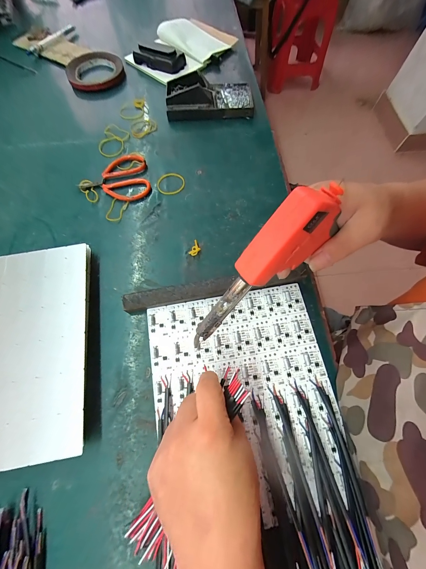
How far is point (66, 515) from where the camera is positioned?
0.227 m

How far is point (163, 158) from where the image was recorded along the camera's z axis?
0.395 metres

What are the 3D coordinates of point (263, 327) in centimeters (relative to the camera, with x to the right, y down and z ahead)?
(6.4, 5.5, 28.8)

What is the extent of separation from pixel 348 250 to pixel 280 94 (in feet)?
6.814

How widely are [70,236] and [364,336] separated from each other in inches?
16.38

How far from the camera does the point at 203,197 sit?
36.5cm

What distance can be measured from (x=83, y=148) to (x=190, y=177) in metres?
0.207

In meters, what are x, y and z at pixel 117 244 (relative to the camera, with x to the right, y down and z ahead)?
(-0.142, -0.060, 0.338)

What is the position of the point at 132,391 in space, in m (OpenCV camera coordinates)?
(-0.094, 0.124, 0.265)

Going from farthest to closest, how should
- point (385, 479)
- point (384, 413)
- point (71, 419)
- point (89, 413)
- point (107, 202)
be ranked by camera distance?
point (107, 202), point (89, 413), point (71, 419), point (384, 413), point (385, 479)

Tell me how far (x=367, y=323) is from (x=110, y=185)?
0.414m

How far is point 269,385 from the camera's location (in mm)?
266

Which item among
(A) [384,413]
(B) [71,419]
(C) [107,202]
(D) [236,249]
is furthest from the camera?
(C) [107,202]

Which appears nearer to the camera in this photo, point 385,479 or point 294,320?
point 385,479

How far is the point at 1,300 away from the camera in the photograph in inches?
11.00

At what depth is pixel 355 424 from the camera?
0.217 metres

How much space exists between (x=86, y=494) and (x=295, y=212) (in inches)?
13.10

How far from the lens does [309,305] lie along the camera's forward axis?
0.299m

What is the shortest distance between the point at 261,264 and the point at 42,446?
276 millimetres

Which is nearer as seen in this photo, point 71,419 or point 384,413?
point 384,413

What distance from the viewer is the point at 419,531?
0.145 metres

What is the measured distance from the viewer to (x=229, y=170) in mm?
382

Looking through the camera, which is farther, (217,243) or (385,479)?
(217,243)
